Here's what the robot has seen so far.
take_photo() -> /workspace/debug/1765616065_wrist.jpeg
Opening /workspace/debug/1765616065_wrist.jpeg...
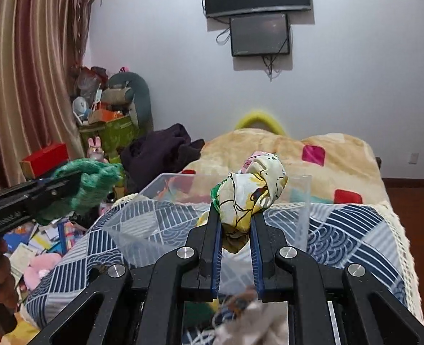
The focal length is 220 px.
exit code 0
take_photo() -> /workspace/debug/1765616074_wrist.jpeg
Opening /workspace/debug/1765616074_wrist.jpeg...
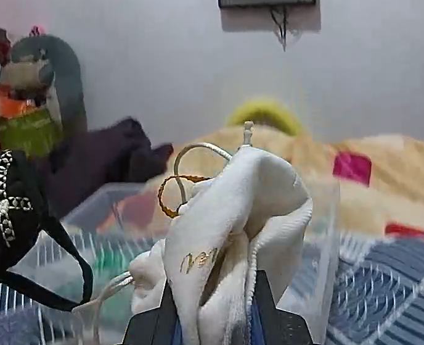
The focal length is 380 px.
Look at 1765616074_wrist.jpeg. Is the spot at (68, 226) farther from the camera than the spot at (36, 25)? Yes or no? no
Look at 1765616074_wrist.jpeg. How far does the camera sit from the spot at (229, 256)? approx. 116 mm
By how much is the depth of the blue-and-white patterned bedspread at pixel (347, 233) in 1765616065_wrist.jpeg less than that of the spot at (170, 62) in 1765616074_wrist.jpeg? 1432 mm
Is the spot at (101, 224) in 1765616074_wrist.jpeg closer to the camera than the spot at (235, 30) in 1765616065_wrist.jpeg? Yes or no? yes
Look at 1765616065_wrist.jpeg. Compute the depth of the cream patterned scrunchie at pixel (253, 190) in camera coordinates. approx. 115 mm
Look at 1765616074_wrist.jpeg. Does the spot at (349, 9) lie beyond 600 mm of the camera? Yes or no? yes
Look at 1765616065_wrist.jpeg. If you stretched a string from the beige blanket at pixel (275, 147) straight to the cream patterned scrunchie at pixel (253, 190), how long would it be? approx. 707 mm
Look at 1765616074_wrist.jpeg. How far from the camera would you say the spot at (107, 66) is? approx. 1774 mm
